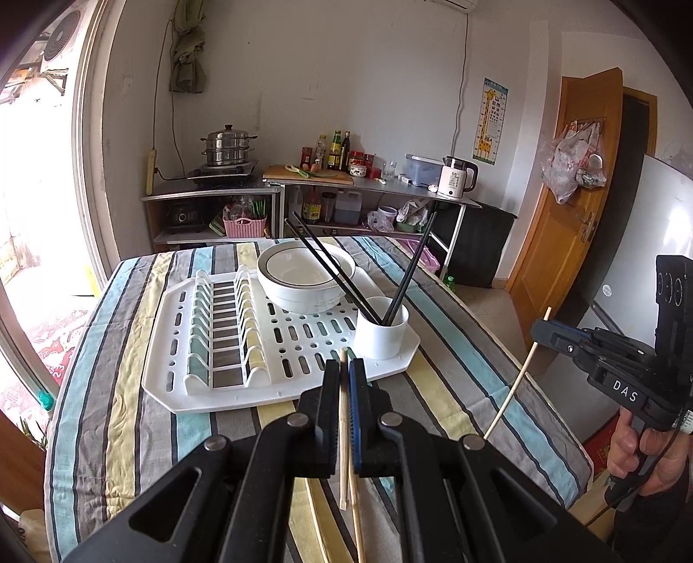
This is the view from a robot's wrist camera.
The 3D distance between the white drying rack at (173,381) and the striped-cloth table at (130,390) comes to 75 millimetres.
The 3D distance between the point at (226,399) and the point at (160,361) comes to 120 millimetres.
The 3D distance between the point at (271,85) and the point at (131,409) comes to 1697 millimetres.
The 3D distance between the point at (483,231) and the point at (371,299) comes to 1783 millimetres.
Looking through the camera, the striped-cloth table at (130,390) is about 254 millimetres away.
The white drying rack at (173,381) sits 274 millimetres from the camera.
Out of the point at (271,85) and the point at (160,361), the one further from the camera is the point at (271,85).
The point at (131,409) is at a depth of 234 millimetres.
